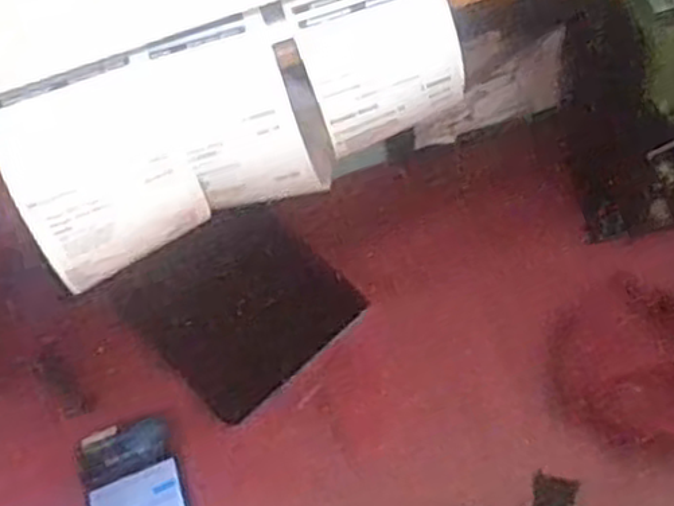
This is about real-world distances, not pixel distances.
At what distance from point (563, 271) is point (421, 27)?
1.320 ft

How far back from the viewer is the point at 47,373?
2.719ft

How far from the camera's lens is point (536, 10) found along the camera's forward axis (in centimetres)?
82.6

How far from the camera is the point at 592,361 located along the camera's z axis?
2.468 ft

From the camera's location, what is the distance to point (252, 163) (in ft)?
1.52

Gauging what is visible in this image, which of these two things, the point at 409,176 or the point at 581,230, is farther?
the point at 409,176

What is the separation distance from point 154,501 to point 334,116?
0.45 meters

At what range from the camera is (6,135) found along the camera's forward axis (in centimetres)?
44.5

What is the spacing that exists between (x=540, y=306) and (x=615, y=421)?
0.12m

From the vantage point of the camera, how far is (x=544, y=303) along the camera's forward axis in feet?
2.58

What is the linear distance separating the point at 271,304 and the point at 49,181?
42.6cm

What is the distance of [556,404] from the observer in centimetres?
75.4

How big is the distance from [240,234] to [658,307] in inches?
15.62

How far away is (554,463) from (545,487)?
17.9 centimetres

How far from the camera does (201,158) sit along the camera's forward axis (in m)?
0.46

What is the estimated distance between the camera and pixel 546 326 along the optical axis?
776mm

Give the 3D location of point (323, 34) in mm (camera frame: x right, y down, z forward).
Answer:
(-5, -110, 444)

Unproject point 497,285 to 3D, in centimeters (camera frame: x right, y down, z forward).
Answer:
(15.0, 3.1, 81.1)

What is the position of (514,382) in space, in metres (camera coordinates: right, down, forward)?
(0.159, 0.115, 0.780)
